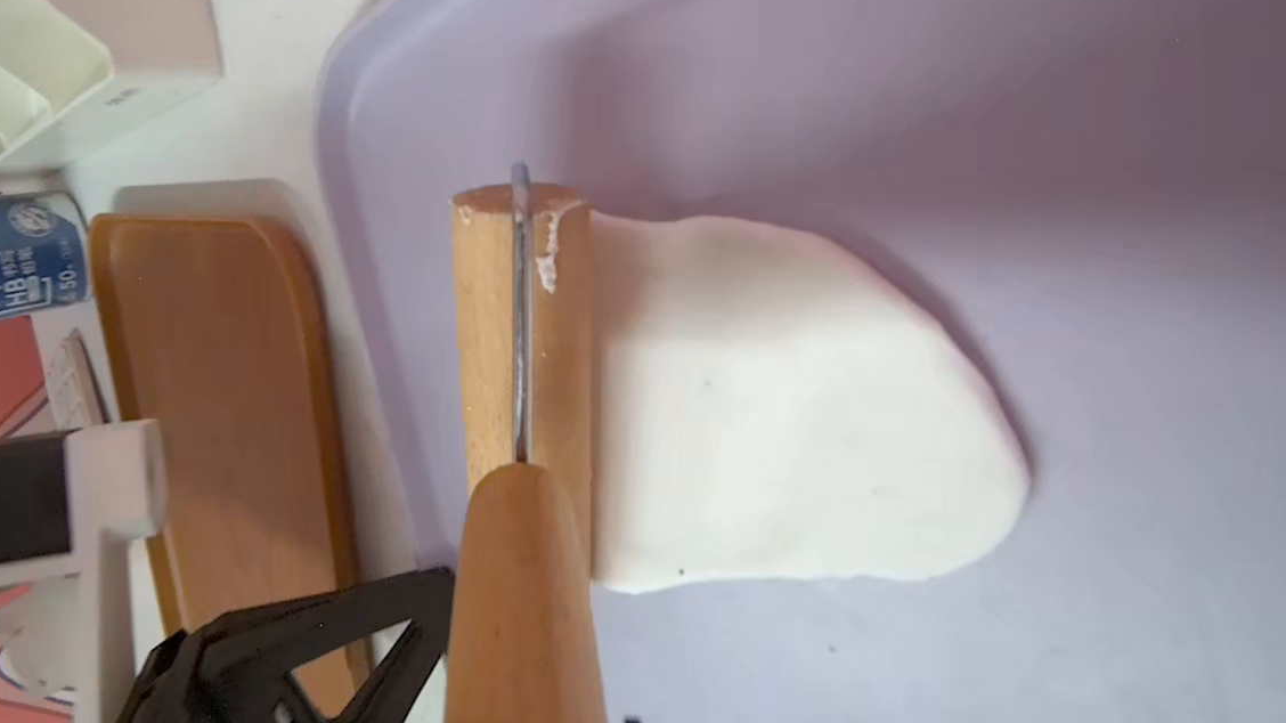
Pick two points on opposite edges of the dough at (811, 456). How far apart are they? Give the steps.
True size ≈ 7.3 cm
Endpoints: (811, 235), (811, 577)
Apparent size = 577 − 235 = 342 px
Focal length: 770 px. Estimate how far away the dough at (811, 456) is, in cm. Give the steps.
Depth = focal length × true size / apparent size = 770 × 7.3 / 342 = 16.4 cm
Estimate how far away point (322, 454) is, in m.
0.304
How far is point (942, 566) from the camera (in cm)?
15.5
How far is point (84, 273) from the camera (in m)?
0.464
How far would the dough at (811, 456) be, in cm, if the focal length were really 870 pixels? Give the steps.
Depth = focal length × true size / apparent size = 870 × 7.3 / 342 = 18.6 cm
